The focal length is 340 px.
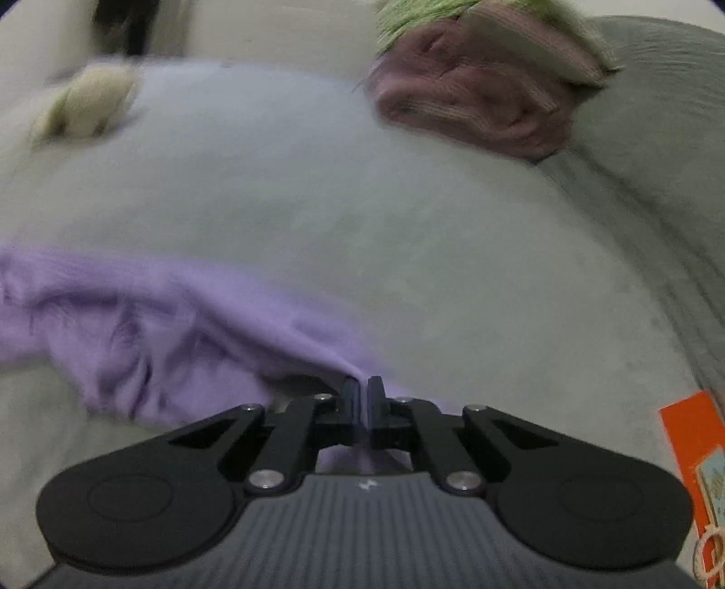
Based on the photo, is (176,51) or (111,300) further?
(176,51)

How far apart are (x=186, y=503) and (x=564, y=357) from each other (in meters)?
0.291

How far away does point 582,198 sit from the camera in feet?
1.961

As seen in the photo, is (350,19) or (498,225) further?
(350,19)

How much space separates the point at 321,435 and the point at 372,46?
2411 millimetres

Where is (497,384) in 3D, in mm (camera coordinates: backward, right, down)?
(-214, 91, 57)

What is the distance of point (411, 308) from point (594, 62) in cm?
92.0

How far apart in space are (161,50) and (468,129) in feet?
7.633

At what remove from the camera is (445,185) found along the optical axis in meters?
0.455

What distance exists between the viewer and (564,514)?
0.042m

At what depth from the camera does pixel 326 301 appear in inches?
8.99

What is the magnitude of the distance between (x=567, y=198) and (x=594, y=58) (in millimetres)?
468

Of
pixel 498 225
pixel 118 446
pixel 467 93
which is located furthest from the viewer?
pixel 467 93

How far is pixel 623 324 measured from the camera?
0.315 m

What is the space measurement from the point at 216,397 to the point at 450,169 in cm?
50.7

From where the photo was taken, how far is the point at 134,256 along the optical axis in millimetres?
207

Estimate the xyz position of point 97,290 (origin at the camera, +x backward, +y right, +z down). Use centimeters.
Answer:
(-14.4, -14.9, -0.6)

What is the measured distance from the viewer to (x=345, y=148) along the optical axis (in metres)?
0.466

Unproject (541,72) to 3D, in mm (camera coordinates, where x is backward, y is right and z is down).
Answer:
(-611, 443, -574)

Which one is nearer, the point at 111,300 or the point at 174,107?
the point at 111,300

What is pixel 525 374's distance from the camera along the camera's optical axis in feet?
0.750

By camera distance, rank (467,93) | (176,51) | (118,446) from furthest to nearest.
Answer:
(176,51) > (467,93) > (118,446)

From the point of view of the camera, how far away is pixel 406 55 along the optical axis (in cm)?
62.5
